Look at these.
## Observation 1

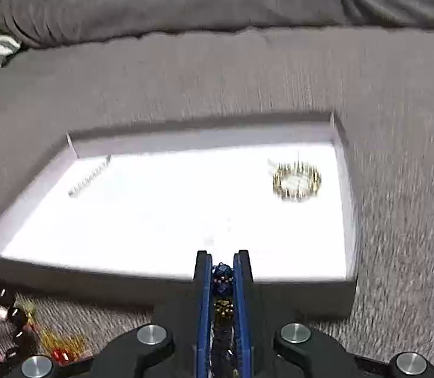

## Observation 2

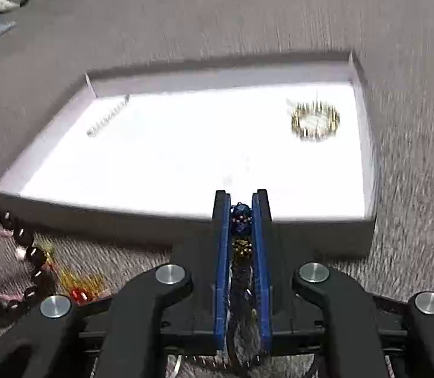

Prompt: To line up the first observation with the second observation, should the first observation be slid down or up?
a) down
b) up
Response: b

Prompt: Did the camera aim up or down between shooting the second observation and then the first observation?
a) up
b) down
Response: a

